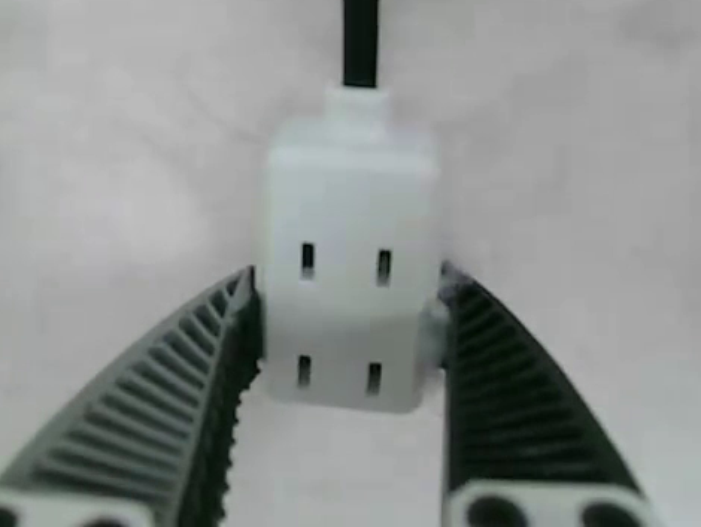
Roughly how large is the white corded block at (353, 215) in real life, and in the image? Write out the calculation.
Physical size ≈ 5.3 cm
Opposite edges: (340, 405), (362, 90)
Apparent size = √((362 - 340)² + (405 - 90)²) = 316 px
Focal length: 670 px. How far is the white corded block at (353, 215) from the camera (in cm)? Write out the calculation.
Depth = focal length × physical size / apparent size = 670 × 5.3 / 316 = 11.2 cm
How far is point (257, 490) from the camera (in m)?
0.146
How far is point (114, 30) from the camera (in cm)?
10.2
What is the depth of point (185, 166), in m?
0.111
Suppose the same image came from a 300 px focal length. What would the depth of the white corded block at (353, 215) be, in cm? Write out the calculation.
Depth = focal length × physical size / apparent size = 300 × 5.3 / 316 = 5.0 cm
